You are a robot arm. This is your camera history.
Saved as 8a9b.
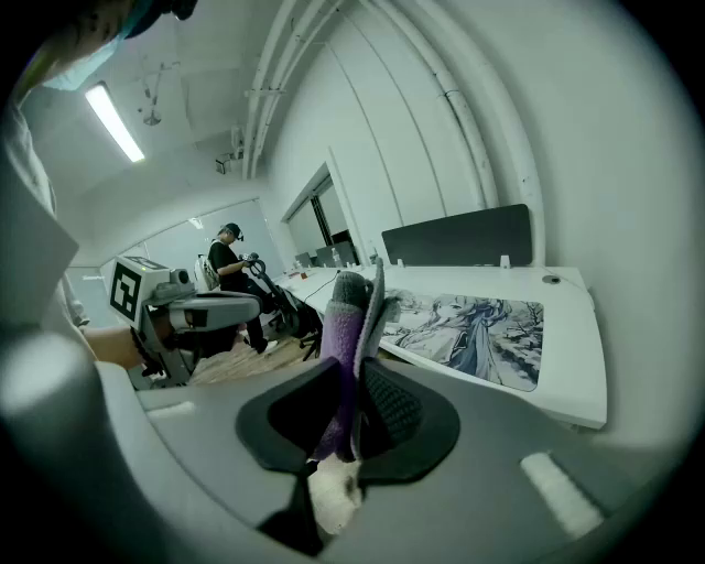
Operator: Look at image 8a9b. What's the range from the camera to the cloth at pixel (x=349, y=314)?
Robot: 10.5 centimeters
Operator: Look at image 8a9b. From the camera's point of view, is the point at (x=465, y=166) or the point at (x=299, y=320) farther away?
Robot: the point at (x=299, y=320)
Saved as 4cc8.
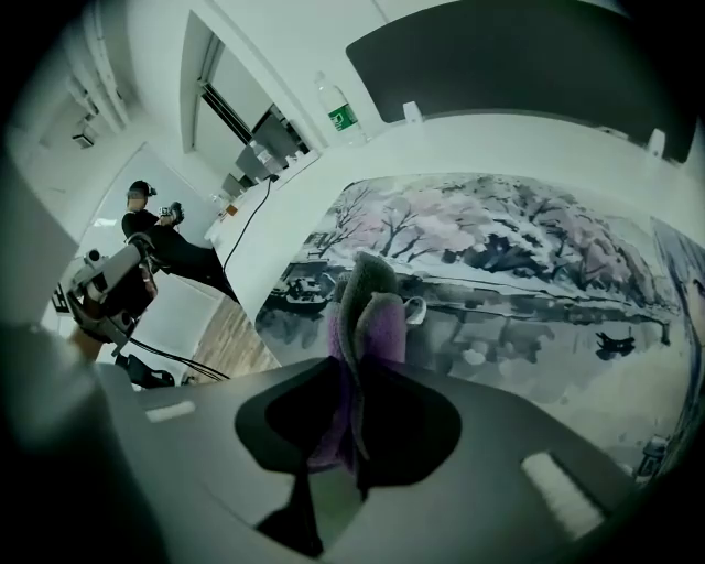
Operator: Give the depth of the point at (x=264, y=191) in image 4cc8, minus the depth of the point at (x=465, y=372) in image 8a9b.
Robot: 47.6 centimeters
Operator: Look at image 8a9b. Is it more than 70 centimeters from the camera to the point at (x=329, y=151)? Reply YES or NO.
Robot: YES
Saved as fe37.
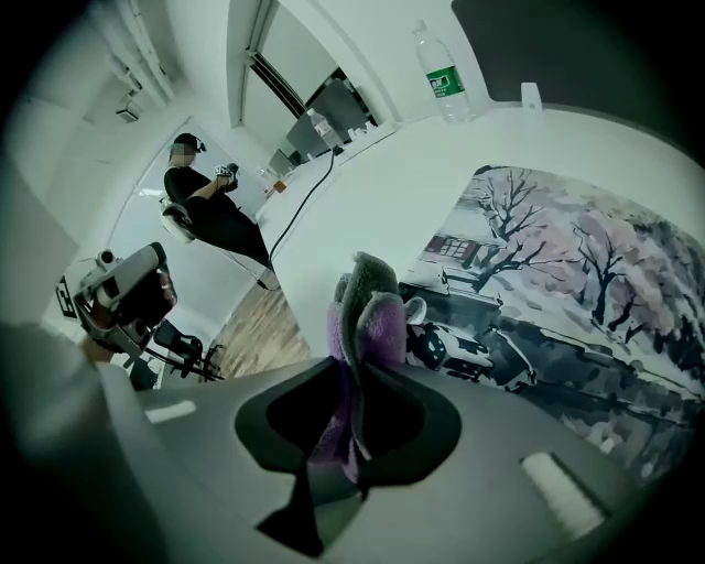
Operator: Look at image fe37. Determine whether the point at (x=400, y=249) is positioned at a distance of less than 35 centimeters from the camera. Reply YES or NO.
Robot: YES
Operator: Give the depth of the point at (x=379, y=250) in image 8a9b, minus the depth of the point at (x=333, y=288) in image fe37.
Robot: 114.2 centimeters
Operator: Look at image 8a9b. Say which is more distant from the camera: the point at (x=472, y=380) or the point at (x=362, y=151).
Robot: the point at (x=362, y=151)
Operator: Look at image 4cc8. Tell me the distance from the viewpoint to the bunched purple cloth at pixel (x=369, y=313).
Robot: 10.4 centimeters
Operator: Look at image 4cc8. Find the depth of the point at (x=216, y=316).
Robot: 218.7 centimeters
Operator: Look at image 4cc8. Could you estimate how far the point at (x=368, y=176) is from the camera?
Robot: 27.2 centimeters
